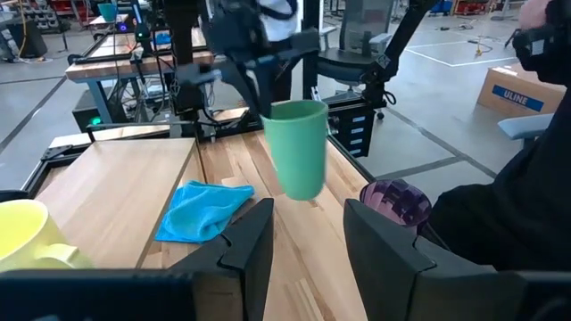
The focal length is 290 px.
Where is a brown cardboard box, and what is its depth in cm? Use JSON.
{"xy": [516, 94], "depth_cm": 264.3}
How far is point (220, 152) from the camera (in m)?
0.796
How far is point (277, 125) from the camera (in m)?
0.373
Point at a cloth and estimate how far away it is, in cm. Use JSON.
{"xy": [205, 204], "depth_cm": 56.5}
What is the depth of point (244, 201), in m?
0.592
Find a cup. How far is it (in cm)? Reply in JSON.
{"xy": [296, 125], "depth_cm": 36.8}
